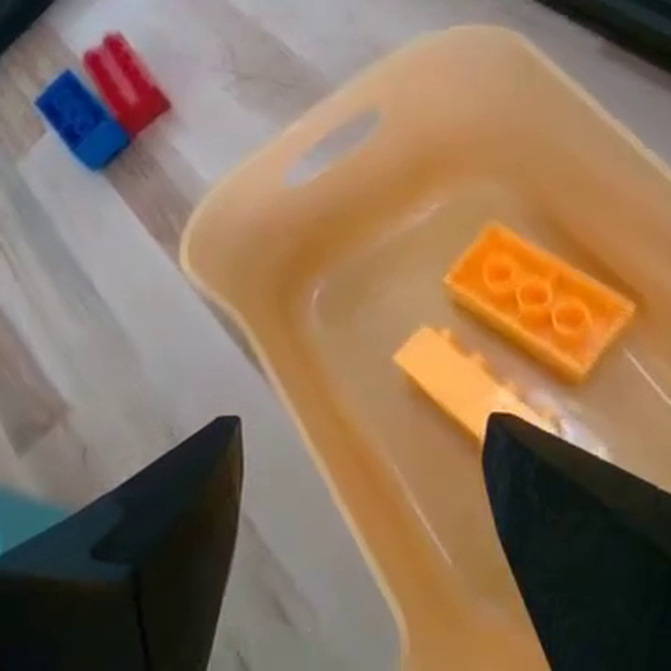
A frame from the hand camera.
<question>Estimate depth: the red block located at x=127, y=86. (in inches) A rough figure will do.</question>
<answer>Looks like 14in.</answer>
